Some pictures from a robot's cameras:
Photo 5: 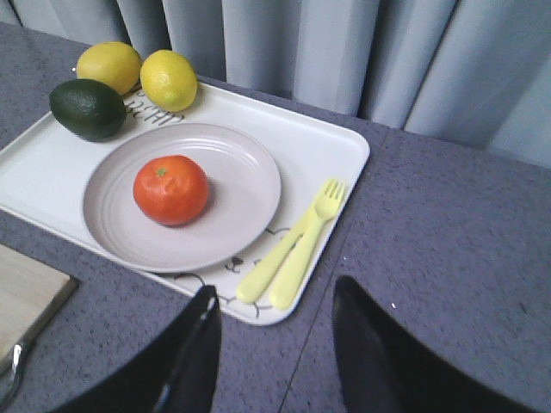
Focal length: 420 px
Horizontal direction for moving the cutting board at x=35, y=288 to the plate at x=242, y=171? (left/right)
right
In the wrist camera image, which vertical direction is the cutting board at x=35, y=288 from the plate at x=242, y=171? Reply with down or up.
down
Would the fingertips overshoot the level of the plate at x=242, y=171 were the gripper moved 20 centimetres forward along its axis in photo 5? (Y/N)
N
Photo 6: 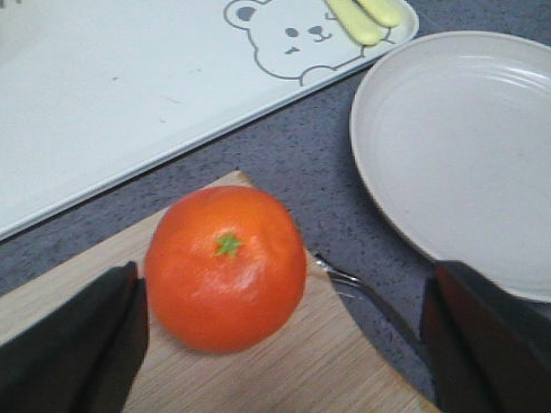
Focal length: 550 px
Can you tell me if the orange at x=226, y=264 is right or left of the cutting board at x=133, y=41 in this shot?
right
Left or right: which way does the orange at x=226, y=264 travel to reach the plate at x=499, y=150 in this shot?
right
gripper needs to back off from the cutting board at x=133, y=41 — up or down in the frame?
down
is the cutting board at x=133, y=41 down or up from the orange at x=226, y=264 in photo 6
up
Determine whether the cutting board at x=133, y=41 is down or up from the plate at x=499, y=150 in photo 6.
up
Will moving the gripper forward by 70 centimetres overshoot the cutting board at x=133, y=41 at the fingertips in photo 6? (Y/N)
Y
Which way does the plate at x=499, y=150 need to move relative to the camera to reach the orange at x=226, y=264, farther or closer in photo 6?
closer
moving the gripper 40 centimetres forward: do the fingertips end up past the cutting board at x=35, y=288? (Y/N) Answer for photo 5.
Y
